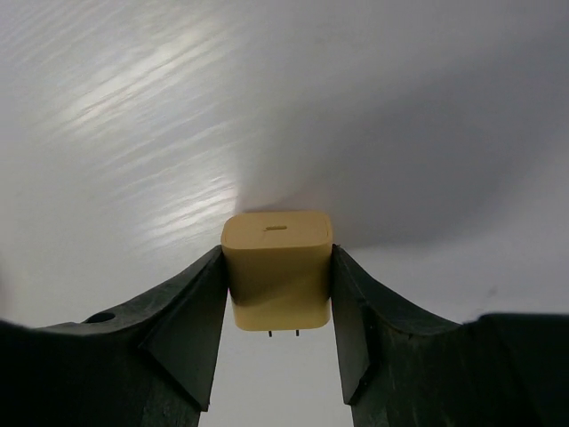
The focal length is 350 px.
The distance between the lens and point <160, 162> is 14.3 cm.
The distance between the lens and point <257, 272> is 13.1 cm.
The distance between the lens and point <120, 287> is 17.6 cm.
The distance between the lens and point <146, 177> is 14.7 cm.
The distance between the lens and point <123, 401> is 6.5 cm.
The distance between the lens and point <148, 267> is 16.9 cm.
